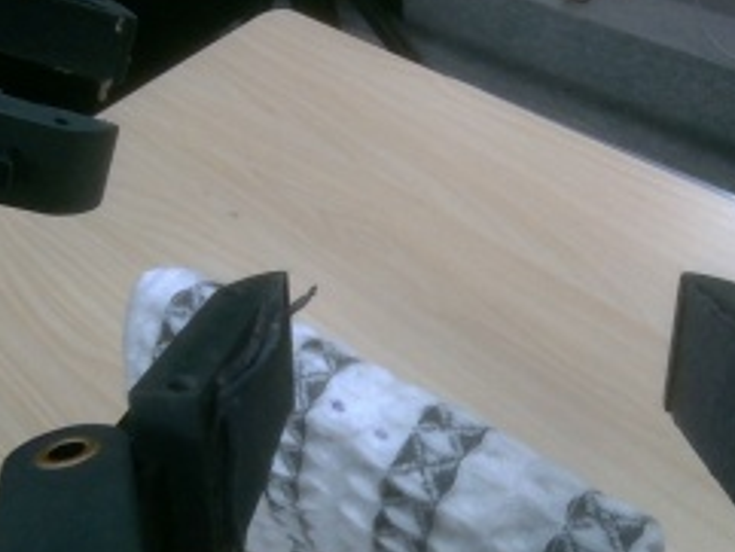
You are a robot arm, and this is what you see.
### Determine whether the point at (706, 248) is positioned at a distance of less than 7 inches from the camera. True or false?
false

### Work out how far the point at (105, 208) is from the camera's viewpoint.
Judging by eye, the point at (105, 208) is 19 inches from the camera.

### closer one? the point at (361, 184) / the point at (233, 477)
Between the point at (361, 184) and the point at (233, 477), the one that comes first in depth is the point at (233, 477).

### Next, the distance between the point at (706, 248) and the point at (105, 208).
The straight-line distance between the point at (706, 248) and the point at (105, 208) is 16 inches.

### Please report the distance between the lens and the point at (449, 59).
From the lens, the point at (449, 59) is about 63 inches away.

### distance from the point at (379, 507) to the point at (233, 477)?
Straight-line distance, the point at (379, 507) to the point at (233, 477): 3 inches.

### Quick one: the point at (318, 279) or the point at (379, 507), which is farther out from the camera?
Between the point at (379, 507) and the point at (318, 279), the greater distance from the camera belongs to the point at (318, 279).

